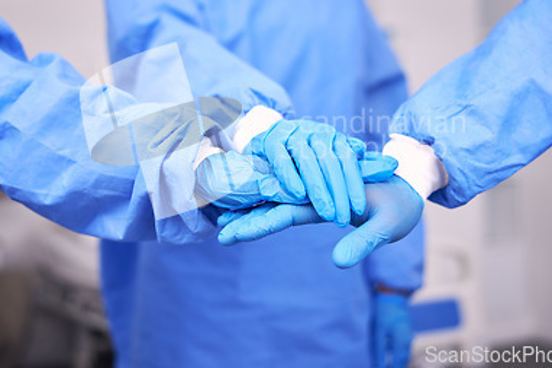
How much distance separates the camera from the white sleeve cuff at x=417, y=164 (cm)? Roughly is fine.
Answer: 87
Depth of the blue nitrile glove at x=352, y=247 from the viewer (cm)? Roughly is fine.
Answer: 76
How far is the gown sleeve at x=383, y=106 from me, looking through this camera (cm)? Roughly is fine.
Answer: 131
